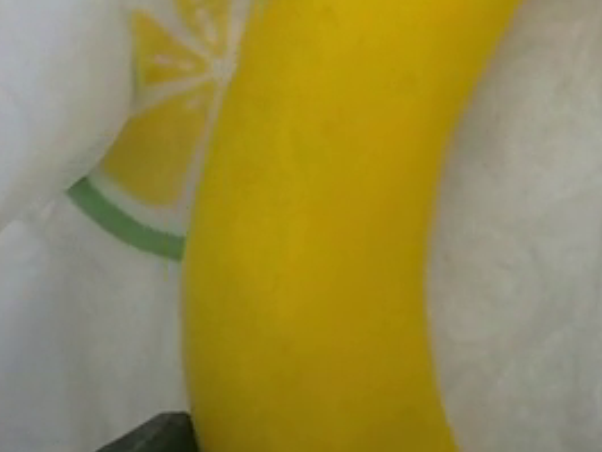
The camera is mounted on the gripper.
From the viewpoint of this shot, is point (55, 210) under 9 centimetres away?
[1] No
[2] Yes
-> [1]
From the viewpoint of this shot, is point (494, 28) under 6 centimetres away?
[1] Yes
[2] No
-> [2]
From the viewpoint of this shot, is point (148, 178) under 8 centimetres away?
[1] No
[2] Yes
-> [1]
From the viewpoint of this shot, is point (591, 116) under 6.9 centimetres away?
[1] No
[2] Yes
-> [1]
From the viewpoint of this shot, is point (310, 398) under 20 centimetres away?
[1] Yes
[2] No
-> [1]
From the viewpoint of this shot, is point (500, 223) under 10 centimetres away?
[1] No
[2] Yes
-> [1]
